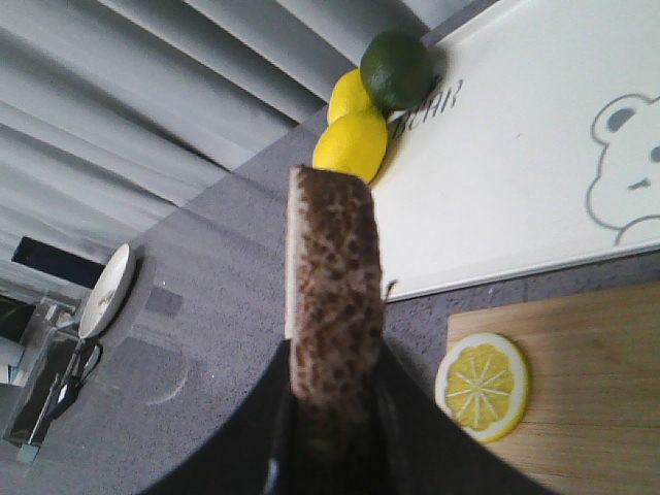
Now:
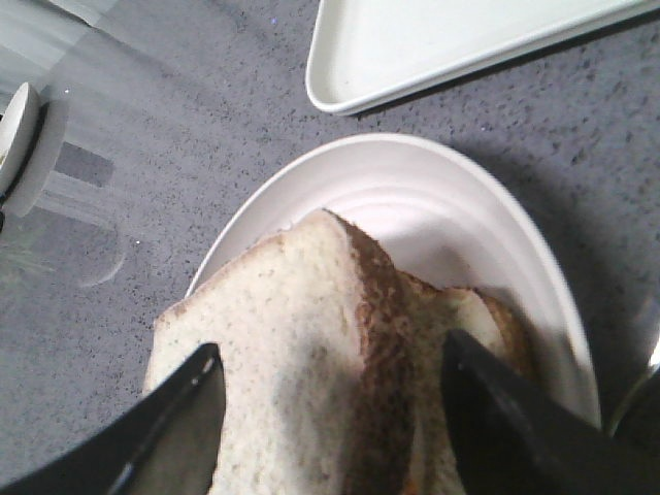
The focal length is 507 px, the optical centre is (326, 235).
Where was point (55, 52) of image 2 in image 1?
[149, 221]
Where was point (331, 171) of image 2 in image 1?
hidden
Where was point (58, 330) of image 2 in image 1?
[156, 439]
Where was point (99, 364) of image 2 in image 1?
hidden
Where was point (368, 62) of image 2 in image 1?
hidden
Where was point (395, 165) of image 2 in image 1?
hidden
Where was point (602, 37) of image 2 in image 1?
[432, 296]
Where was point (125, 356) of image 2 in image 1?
hidden
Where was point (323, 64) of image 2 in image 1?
hidden
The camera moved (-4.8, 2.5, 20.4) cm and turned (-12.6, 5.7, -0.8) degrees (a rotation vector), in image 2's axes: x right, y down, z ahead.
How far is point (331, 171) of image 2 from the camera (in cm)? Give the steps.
Same point in image 1: hidden, so can't triangulate
Depth ≈ 20.7 cm
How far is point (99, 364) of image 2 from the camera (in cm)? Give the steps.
Same point in image 1: hidden, so can't triangulate
Depth ≈ 33.5 cm
